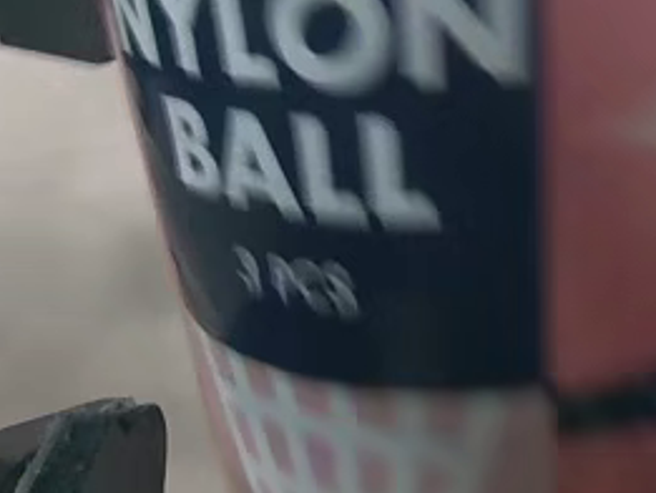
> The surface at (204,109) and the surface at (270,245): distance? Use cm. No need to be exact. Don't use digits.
One centimetre.
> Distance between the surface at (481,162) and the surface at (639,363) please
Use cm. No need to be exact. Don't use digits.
Two centimetres.
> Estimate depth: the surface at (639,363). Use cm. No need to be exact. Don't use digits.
Seven centimetres.
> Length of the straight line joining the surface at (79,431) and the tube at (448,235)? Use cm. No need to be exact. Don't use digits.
Four centimetres.
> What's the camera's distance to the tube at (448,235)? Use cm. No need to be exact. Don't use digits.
Seven centimetres.
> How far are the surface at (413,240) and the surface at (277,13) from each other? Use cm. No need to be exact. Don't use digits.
Two centimetres.
